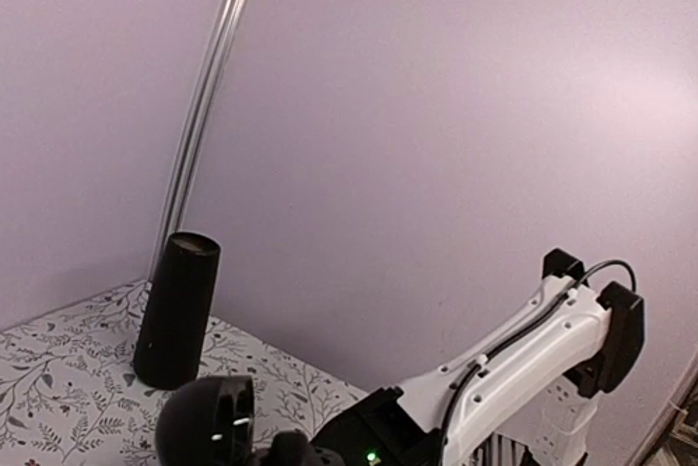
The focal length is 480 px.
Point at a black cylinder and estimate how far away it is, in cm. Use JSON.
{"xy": [175, 318], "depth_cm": 60.9}
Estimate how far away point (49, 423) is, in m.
0.507
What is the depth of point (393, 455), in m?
0.282
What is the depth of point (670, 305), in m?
0.614
